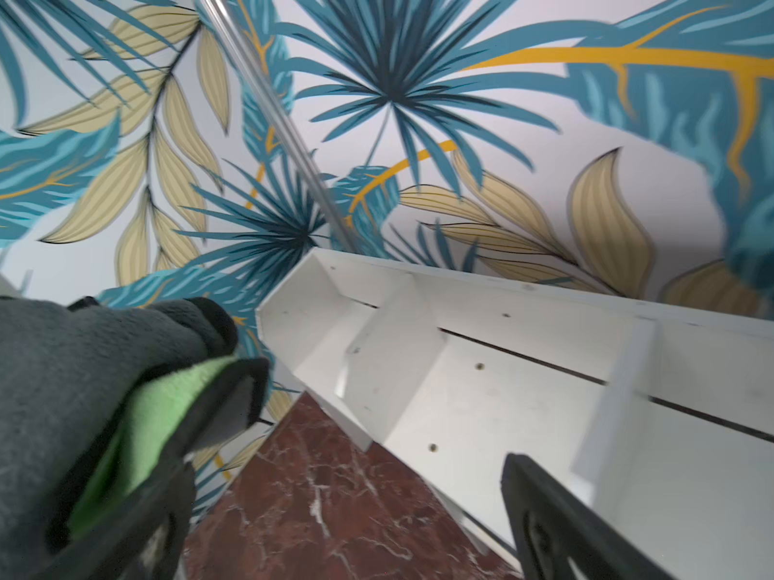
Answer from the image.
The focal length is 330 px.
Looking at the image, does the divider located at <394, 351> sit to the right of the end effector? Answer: yes
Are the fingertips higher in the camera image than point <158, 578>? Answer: yes
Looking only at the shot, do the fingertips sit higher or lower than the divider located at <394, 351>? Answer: lower
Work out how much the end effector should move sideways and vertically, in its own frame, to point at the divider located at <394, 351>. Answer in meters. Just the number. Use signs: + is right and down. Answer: [0.048, 0.120]
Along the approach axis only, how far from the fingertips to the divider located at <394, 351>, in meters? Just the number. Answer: 0.211
